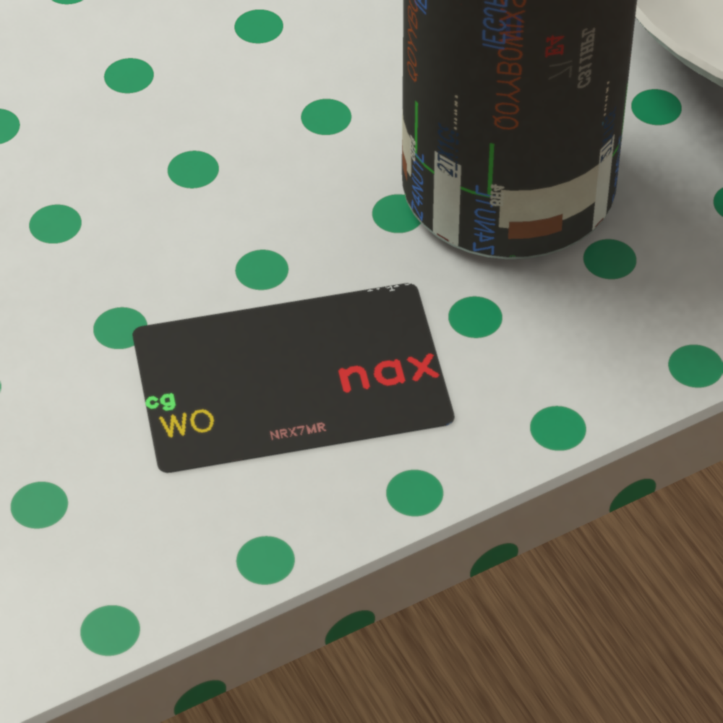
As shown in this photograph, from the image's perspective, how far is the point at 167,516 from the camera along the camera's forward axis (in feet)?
2.24

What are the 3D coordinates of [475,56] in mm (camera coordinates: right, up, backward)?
(31, 84, -673)

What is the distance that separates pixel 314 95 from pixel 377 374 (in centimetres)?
11.6

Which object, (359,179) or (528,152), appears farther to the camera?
(359,179)

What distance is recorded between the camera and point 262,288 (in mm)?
734

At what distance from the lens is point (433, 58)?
0.69m

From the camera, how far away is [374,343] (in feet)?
2.36

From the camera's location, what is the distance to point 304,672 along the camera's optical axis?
1.68 meters

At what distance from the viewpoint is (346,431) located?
699mm

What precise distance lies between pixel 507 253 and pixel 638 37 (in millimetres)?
109

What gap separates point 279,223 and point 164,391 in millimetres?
73

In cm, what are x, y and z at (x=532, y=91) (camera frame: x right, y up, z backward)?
(4.7, 7.5, -67.9)

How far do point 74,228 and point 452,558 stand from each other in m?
0.16

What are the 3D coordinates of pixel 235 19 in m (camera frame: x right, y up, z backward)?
(-0.041, 0.112, -0.806)

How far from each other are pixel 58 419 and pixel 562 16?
0.18m

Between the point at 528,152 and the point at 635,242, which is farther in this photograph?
the point at 635,242

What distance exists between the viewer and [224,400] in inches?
27.81

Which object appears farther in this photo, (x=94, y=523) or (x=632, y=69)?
(x=632, y=69)

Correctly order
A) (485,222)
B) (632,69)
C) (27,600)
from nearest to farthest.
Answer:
(27,600) < (485,222) < (632,69)

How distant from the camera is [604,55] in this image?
0.68 metres

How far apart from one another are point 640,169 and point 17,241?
0.634 ft

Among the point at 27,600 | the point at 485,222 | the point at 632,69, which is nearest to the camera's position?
the point at 27,600

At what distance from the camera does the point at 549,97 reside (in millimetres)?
683
